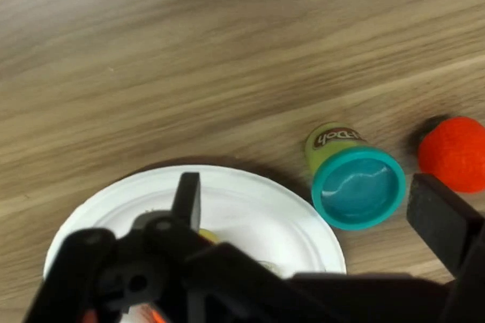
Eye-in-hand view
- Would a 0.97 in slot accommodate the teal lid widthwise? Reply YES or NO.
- NO
